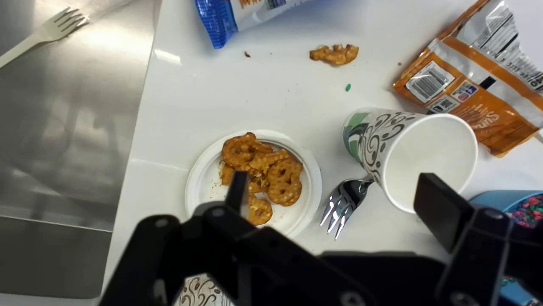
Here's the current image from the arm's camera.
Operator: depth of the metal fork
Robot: 0.389 meters
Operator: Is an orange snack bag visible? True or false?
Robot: True
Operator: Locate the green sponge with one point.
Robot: Not in frame
